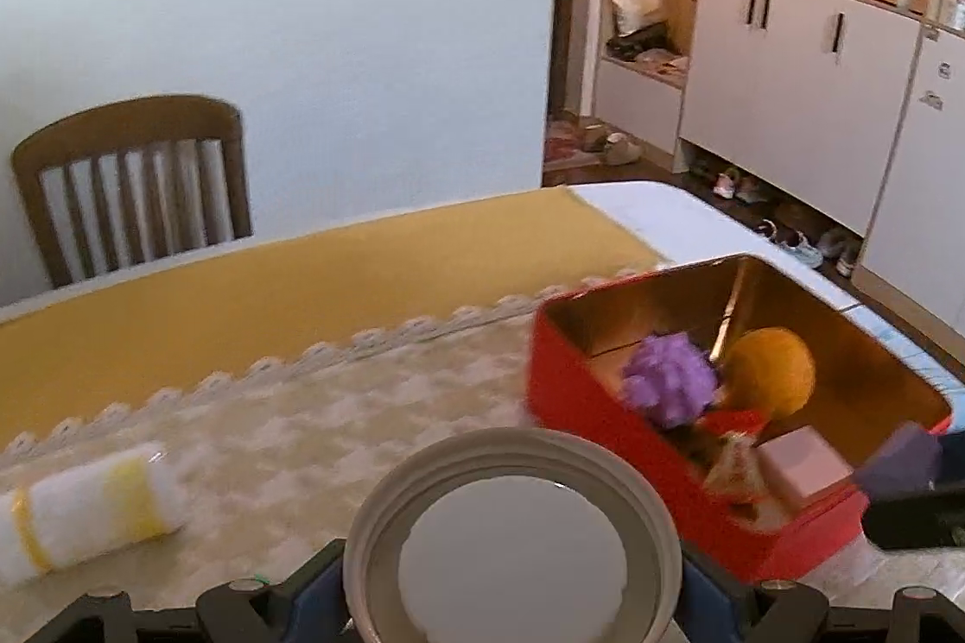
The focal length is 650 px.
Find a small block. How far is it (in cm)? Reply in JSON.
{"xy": [808, 469], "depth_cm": 32.2}
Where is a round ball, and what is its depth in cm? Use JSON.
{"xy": [769, 368], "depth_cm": 33.8}
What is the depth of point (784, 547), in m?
0.244
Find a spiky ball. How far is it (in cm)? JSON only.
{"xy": [669, 377], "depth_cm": 32.8}
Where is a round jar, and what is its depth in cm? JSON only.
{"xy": [513, 581], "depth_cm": 12.7}
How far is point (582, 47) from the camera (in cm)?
279.6
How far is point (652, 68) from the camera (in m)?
2.597
